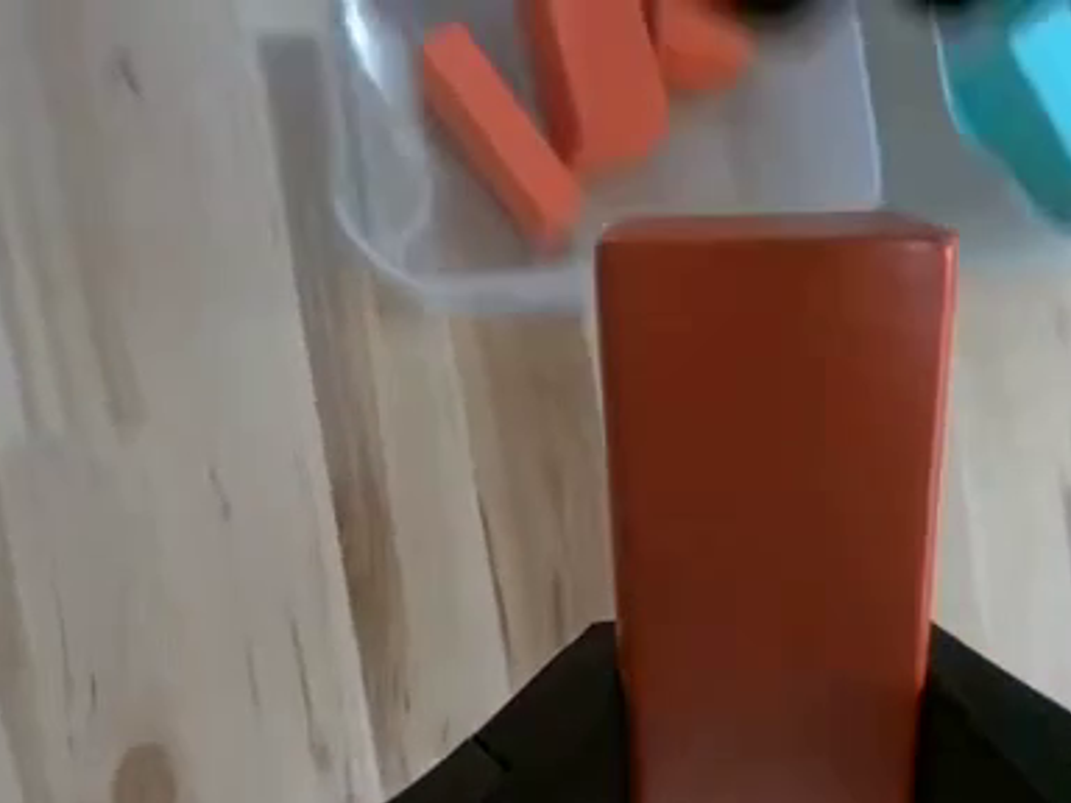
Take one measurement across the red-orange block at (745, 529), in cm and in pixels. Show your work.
True size ≈ 2.8 cm
Edges: (612, 529), (935, 529)
Size in pixels = 935 - 612 = 323 px
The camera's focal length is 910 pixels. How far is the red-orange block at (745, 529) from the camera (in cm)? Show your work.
Distance from the camera = focal length × true size / size in pixels = 910 × 2.8 / 323 = 7.9 cm
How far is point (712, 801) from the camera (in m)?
0.088
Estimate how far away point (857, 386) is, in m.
0.074
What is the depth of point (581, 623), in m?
0.302
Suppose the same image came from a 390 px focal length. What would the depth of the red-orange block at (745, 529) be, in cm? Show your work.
Distance from the camera = focal length × true size / size in pixels = 390 × 2.8 / 323 = 3.4 cm
